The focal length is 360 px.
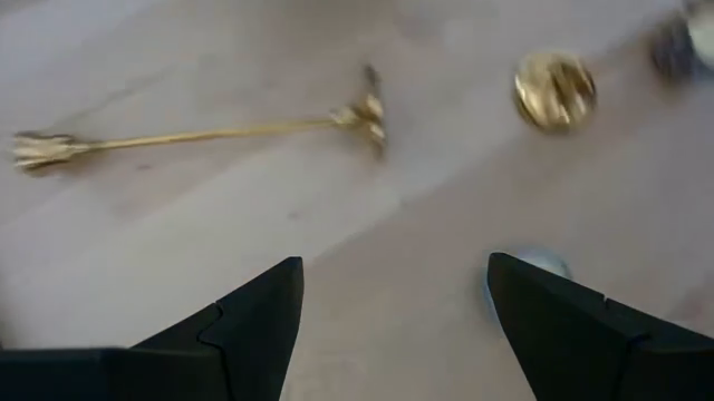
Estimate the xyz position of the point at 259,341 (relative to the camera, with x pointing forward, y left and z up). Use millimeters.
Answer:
(73, 20, -28)

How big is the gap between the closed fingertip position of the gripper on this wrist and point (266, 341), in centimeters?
4.6

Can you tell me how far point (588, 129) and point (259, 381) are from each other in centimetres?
32.5

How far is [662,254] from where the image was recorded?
0.296 m

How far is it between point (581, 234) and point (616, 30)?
179 millimetres

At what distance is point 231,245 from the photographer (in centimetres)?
27.5

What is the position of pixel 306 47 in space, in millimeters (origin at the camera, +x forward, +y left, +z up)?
(289, 43, 126)

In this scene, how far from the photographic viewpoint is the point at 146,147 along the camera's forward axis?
27.6cm

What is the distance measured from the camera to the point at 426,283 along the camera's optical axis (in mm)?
282

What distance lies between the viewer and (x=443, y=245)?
0.935 feet

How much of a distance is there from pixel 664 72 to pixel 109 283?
1.560ft

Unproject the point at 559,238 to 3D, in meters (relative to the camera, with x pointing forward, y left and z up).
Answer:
(0.291, -0.162, -0.028)

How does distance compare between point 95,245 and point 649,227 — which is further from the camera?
point 649,227

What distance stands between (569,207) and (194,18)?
1.111ft

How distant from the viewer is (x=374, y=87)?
0.952 ft

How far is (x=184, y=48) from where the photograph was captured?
0.927 feet

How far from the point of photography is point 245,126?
0.924ft

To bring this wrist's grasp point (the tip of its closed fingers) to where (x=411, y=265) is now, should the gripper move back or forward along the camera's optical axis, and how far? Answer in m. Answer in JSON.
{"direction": "forward", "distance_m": 0.173}

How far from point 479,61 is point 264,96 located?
17.7 cm

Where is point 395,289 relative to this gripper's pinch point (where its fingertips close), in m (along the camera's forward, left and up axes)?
(0.171, -0.017, -0.047)

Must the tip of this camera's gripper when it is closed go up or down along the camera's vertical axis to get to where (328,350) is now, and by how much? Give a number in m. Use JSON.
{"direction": "down", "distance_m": 0.092}

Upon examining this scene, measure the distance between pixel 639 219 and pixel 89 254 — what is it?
0.437 m

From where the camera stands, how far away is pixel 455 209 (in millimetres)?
288

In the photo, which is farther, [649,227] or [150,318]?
[649,227]
